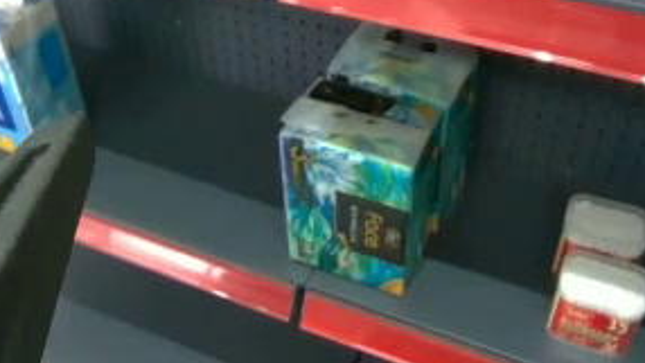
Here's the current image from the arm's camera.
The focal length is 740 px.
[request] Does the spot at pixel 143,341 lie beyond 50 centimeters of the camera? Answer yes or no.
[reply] yes
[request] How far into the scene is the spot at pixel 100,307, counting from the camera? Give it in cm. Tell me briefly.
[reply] Around 111.1 centimeters.
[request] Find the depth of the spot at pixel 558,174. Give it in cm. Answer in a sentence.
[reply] That's 82.7 centimeters.
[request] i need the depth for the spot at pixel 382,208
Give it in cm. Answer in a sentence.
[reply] The depth is 68.2 centimeters.
